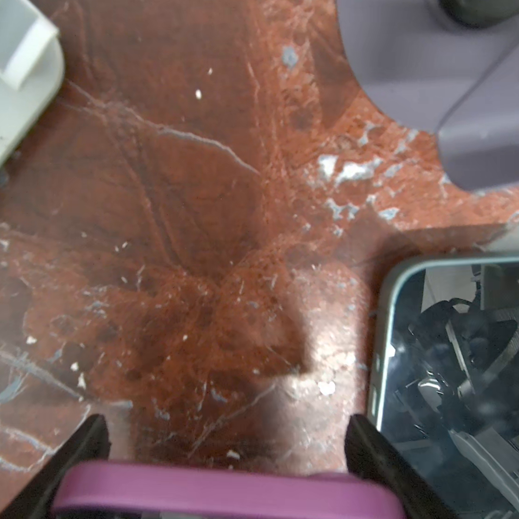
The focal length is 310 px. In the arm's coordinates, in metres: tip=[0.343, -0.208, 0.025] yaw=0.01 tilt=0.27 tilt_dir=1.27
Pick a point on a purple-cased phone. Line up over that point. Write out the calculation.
Purple-cased phone: at (228, 492)
Spot straight below the gripper: (223, 398)
Error right in the picture ≈ -0.003 m
Error up in the picture ≈ 0.017 m (measured parallel to the ground, though from here the point appears below the landing spot)
Picture right, in the arm's axes = (cos(yaw), sin(yaw)) = (cos(0.01), sin(0.01)) = (1.000, 0.010)
Picture up, in the arm's axes = (-sin(yaw), cos(yaw)) = (-0.010, 1.000)
Move = error right × picture right + error up × picture up = -0.003 × (1.000, 0.010) + 0.017 × (-0.010, 1.000) = (-0.003, 0.017) m
New position = tip + move = (0.343, -0.208) + (-0.003, 0.017) = (0.340, -0.191) m
Distance to move = √((-0.003)² + 0.017²) = 0.017 m
Already lined up (within 0.02 m)? 0.017 < 0.02, so yes
